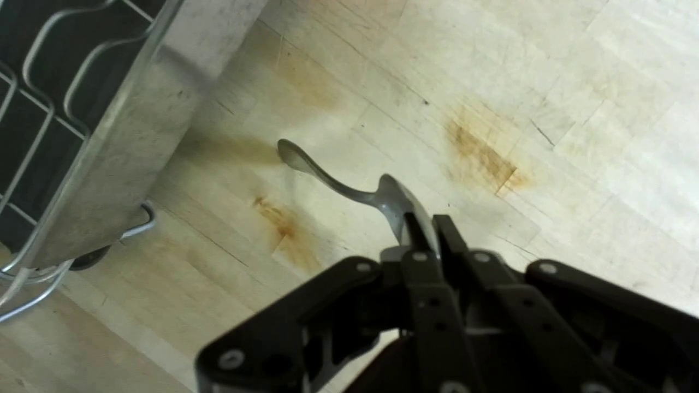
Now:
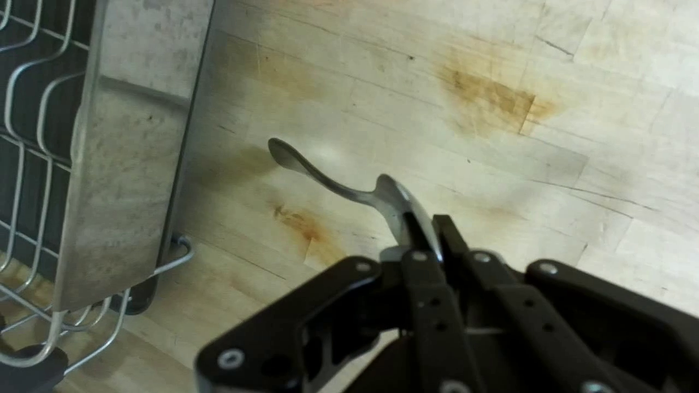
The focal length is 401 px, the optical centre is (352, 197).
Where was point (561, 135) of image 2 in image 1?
[526, 205]
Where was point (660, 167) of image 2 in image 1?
[588, 250]
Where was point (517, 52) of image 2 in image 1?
[514, 129]
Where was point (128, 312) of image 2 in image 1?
[70, 269]
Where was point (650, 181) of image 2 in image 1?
[578, 258]
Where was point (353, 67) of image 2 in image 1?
[371, 93]
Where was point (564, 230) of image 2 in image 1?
hidden
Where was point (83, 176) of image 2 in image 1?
[107, 140]
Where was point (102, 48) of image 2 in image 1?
[173, 22]
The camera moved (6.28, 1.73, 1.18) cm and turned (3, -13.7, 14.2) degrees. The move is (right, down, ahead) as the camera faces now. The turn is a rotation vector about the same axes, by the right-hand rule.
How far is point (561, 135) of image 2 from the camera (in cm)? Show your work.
In image 1: (526, 205)
Lens distortion: small
Without the rotation = (526, 205) rotated by (-3, 13.7, -14.2) degrees = (653, 166)
Parallax in x = 653 - 561 = 92 px
Pixels from centre = 653 - 352 = 301 px
Depth = (focal length × move right - pixels from centre × move ahead) / parallax = (401 × 6.28 - 301 × 1.18) / 92 = (2518.28 - 355.18) / 92 = 2163.1 / 92 = 23.5 cm
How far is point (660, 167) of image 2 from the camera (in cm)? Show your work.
In image 1: (588, 250)
Lens distortion: small
Without the rotation = (588, 250) rotated by (-3, 13.7, -14.2) degrees = (753, 199)
Parallax in x = 753 - 660 = 93 px
Pixels from centre = 753 - 352 = 401 px
Depth = (focal length × move right - pixels from centre × move ahead) / parallax = (401 × 6.28 - 401 × 1.18) / 93 = (2518.28 - 473.18) / 93 = 2045.1 / 93 = 22.0 cm
